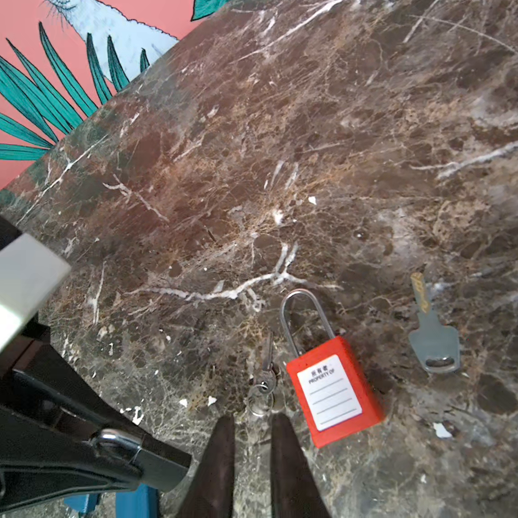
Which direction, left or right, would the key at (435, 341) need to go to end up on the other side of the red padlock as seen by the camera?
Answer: Left.
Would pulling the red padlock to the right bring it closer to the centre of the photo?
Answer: No.
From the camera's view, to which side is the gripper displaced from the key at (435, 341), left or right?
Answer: Left.
